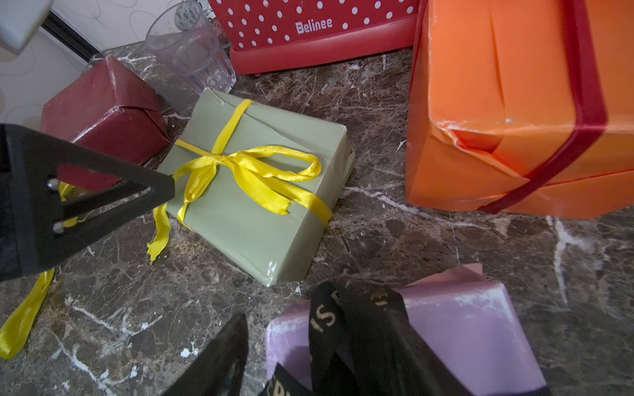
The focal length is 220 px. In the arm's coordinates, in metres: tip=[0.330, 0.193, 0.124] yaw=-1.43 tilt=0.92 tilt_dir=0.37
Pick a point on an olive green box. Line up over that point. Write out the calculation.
Olive green box: at (269, 242)
Spot straight below the gripper: (325, 320)
Error right in the picture ≈ -0.052 m
Error up in the picture ≈ 0.047 m
Picture right, in the arm's axes = (cos(yaw), sin(yaw)) = (cos(-1.43), sin(-1.43)) = (0.140, -0.990)
Picture up, in the arm's axes = (-sin(yaw), cos(yaw)) = (0.990, 0.140)
Move = error right · picture right + error up · picture up = -0.052 · (0.140, -0.990) + 0.047 · (0.990, 0.140) = (0.039, 0.058) m
Goal = tip + move = (0.330, 0.193) + (0.039, 0.058) = (0.369, 0.251) m
Length of the move = √(0.039² + 0.058²) = 0.070 m
Lined up before the move (within 0.02 m)? 0.070 ≥ 0.02, so no
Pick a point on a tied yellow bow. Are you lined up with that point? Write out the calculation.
Tied yellow bow: at (258, 178)
Spot straight below the gripper: (325, 320)
Error right in the picture ≈ -0.060 m
Error up in the picture ≈ 0.093 m
Picture right, in the arm's axes = (cos(yaw), sin(yaw)) = (cos(-1.43), sin(-1.43)) = (0.140, -0.990)
Picture up, in the arm's axes = (-sin(yaw), cos(yaw)) = (0.990, 0.140)
Move = error right · picture right + error up · picture up = -0.060 · (0.140, -0.990) + 0.093 · (0.990, 0.140) = (0.084, 0.072) m
Goal = tip + move = (0.330, 0.193) + (0.084, 0.072) = (0.414, 0.265) m
Length of the move = √(0.084² + 0.072²) = 0.111 m
Lined up (within 0.02 m)? 0.111 ≥ 0.02, so no
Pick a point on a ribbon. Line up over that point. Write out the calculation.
Ribbon: at (573, 26)
Spot straight below the gripper: (325, 320)
Error right in the picture ≈ 0.133 m
Error up in the picture ≈ 0.126 m
Picture right, in the arm's axes = (cos(yaw), sin(yaw)) = (cos(-1.43), sin(-1.43)) = (0.140, -0.990)
Picture up, in the arm's axes = (-sin(yaw), cos(yaw)) = (0.990, 0.140)
Move = error right · picture right + error up · picture up = 0.133 · (0.140, -0.990) + 0.126 · (0.990, 0.140) = (0.143, -0.114) m
Goal = tip + move = (0.330, 0.193) + (0.143, -0.114) = (0.473, 0.079) m
Length of the move = √(0.143² + (-0.114)²) = 0.183 m
Lined up before the move (within 0.02 m)? 0.183 ≥ 0.02, so no
